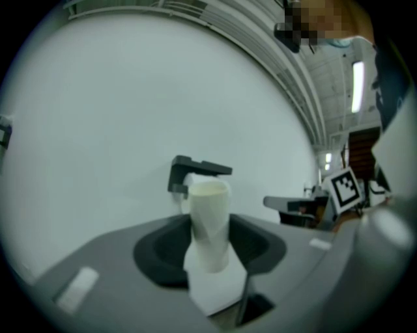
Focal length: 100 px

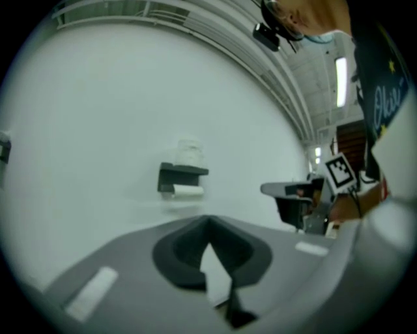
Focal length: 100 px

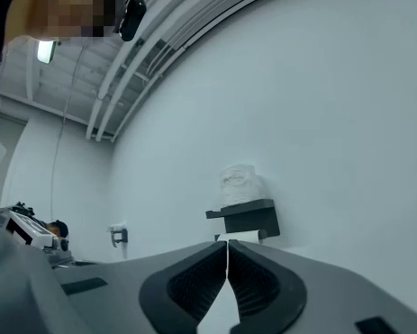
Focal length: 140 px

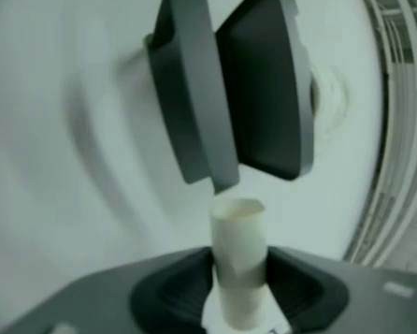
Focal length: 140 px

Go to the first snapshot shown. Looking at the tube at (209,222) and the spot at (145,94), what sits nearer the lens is the tube at (209,222).
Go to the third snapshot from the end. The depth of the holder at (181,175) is thirty-nine centimetres.
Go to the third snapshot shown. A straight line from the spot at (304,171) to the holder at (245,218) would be twenty-one centimetres long.
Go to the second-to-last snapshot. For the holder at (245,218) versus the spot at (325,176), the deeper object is the holder at (245,218).
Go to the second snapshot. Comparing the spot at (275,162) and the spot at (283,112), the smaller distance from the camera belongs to the spot at (275,162).
